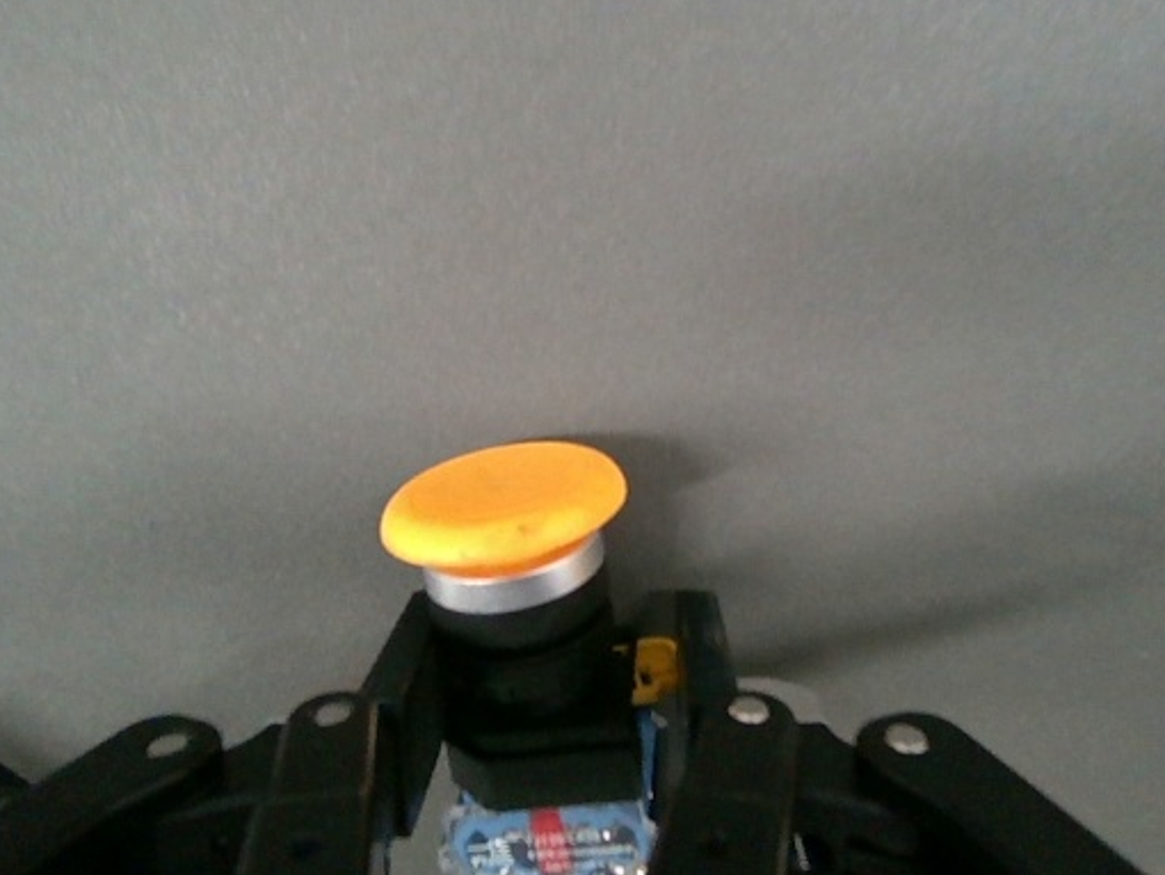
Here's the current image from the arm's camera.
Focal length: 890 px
The yellow button at (501, 510) length?
Answer:
40 millimeters
Camera distance of the yellow button at (501, 510)?
Answer:
139 millimeters
